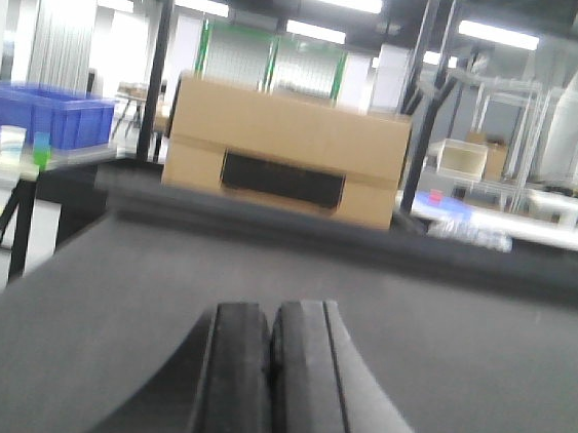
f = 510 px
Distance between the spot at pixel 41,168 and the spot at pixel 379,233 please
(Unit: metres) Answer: 0.872 m
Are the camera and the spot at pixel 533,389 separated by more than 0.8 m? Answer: no
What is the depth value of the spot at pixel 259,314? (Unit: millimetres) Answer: 105 mm
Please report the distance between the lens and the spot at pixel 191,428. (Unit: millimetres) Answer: 72 mm
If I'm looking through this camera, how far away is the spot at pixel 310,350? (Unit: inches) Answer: 3.7 in
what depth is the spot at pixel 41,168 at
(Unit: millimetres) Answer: 1270 mm
